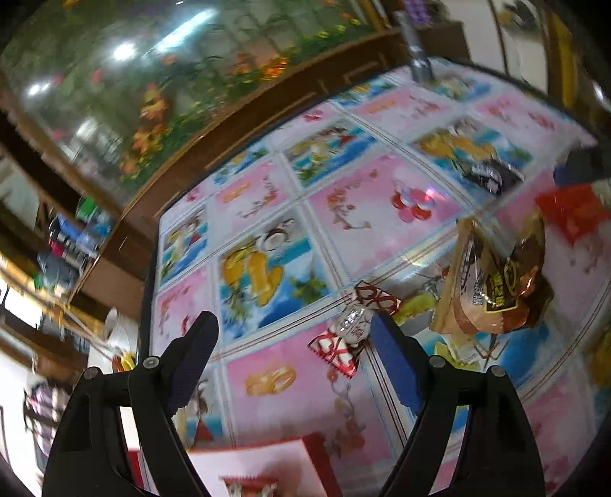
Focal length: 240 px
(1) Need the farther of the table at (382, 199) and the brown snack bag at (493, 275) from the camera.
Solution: the table
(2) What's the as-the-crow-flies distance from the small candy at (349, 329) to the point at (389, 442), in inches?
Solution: approx. 3.7 inches
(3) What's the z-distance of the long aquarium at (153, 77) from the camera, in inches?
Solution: approx. 28.6 inches
